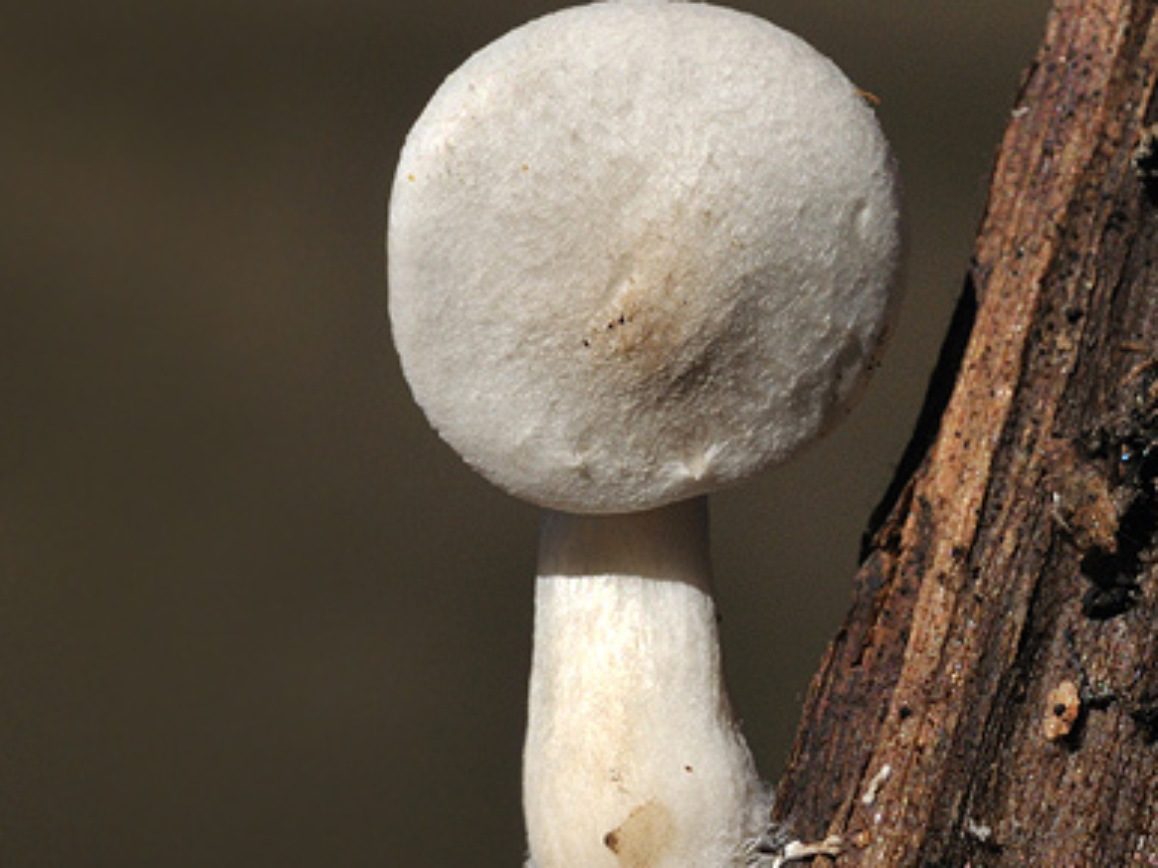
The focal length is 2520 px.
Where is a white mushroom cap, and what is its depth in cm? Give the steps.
Location: (643, 255)
Opposite edges: (434, 422), (852, 87)
Size in pixels = sqrt((852 - 434)^2 + (422 - 87)^2) = 536 px
Real size: about 2.0 cm
Depth = focal length * real size / size in pixels = 2520 * 2.0 / 536 = 9.4 cm
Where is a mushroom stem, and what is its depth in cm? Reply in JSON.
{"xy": [652, 797], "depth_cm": 10.0}
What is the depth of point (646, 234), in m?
0.095
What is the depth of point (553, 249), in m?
0.095
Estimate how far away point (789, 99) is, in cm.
9.6
